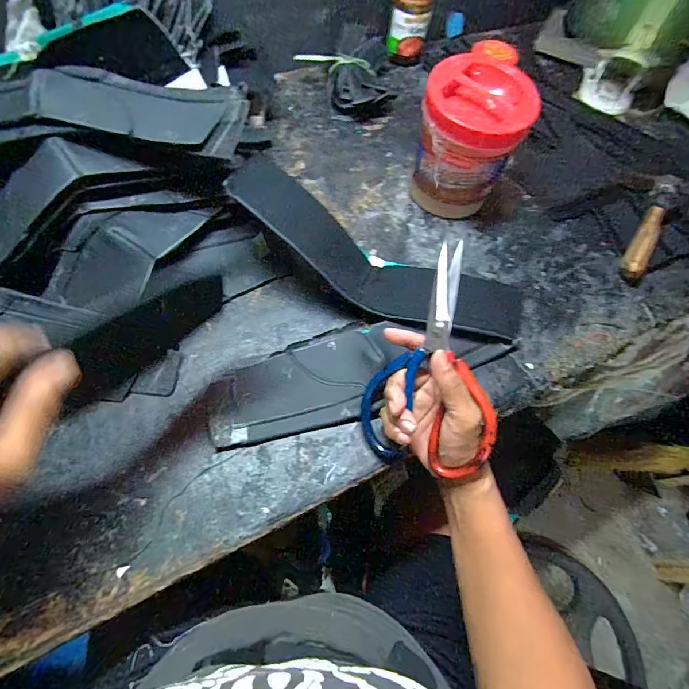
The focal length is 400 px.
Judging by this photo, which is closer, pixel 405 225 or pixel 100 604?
pixel 100 604

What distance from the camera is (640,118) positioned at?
66.5 cm

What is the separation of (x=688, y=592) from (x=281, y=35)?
5.140 ft

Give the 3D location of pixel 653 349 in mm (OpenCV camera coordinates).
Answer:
(716, 11, 925)

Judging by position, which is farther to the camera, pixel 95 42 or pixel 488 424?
pixel 95 42

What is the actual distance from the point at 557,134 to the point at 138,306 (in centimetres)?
64.6

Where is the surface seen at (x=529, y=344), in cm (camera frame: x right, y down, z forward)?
(20.8, 0.0, 45.0)

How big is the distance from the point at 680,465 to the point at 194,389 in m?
1.29

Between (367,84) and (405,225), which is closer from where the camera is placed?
(405,225)

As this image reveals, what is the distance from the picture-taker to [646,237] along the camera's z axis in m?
0.50

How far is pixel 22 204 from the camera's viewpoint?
35.2 cm

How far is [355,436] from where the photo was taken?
15.04 inches

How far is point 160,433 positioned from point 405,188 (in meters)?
0.43

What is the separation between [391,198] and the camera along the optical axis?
537 millimetres

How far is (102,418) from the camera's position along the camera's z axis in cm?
36.7

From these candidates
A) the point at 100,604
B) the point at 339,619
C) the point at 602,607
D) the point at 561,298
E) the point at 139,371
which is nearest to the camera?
the point at 100,604

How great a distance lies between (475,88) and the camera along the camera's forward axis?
17.16 inches

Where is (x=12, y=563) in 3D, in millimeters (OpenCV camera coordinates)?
(-261, 172, 314)

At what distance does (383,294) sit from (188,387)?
0.756 feet

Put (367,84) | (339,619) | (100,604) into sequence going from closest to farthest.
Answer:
1. (100,604)
2. (339,619)
3. (367,84)

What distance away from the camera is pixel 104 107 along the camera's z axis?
37.1 centimetres

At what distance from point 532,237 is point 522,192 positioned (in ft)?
0.28

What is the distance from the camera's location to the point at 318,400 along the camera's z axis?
0.39 meters
